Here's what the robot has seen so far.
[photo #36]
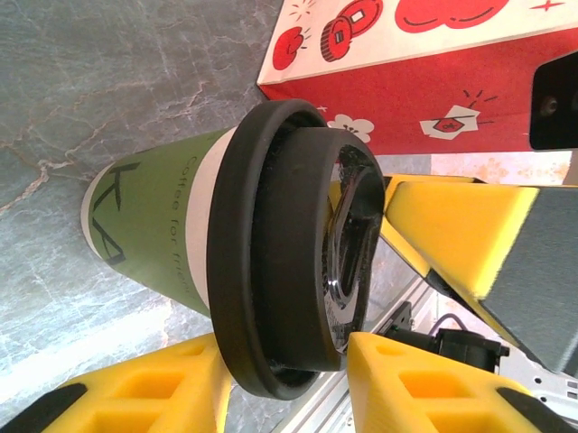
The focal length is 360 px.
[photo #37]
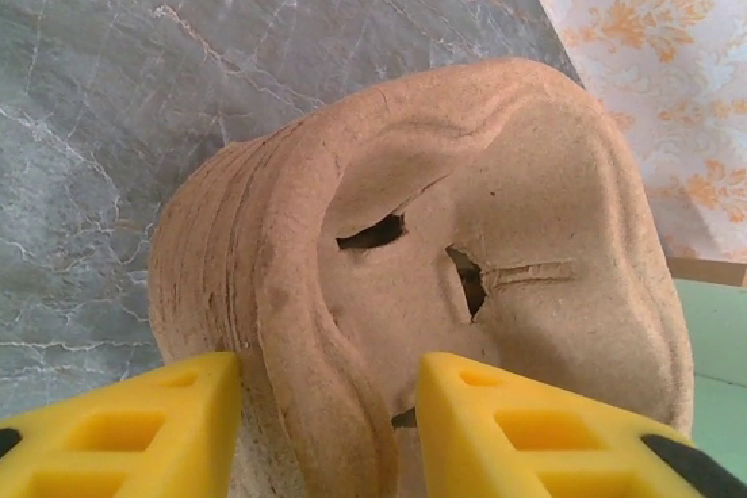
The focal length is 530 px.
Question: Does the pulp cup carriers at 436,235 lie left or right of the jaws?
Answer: right

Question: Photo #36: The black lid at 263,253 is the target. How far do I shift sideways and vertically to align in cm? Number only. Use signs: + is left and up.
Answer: [0.6, 3.1]

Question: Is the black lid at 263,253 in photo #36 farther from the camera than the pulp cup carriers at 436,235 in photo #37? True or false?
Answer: False.

